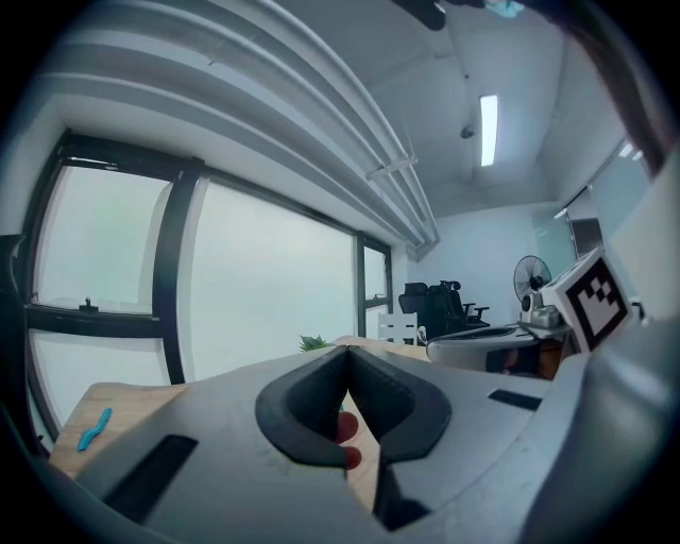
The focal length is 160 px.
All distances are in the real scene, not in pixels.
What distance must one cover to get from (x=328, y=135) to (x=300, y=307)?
4.011 feet

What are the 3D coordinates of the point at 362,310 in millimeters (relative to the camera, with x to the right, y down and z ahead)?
(238, 462, 1804)

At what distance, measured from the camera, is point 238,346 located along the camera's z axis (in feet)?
2.764

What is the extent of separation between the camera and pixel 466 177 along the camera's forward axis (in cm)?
245.8

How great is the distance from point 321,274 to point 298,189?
751mm

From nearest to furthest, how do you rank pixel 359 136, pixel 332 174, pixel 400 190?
1. pixel 359 136
2. pixel 332 174
3. pixel 400 190

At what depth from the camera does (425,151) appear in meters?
2.022

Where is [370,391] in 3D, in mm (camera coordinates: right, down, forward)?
(16, 70, 80)

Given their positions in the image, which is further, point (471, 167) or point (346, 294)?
point (471, 167)

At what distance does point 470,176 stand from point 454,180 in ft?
1.085

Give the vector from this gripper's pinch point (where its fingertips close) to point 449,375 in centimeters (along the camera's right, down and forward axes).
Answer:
(4.3, -0.3, -5.0)

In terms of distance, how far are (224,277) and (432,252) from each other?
335.3cm

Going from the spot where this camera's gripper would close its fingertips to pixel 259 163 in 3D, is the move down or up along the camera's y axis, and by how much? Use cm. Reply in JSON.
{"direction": "up", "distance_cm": 65.8}

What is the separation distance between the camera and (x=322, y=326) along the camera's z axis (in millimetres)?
1420

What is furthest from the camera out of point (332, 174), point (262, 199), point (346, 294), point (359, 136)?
point (346, 294)

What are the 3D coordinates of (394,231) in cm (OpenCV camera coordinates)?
(73.5, -55.4, 215.3)

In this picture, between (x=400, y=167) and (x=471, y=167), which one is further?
(x=471, y=167)

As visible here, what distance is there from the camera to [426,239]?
288.7 centimetres

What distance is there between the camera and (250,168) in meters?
0.776

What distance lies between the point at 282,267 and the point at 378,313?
97.6cm

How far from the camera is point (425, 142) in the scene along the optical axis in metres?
1.851

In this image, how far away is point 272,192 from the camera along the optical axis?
1.038m

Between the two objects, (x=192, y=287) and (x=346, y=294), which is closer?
(x=192, y=287)

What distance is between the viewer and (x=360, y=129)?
2.571 ft

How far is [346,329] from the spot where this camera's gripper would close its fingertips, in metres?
1.692

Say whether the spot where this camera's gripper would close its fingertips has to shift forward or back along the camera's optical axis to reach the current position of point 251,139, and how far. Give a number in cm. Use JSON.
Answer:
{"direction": "forward", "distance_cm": 52.3}

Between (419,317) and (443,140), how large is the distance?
8.365ft
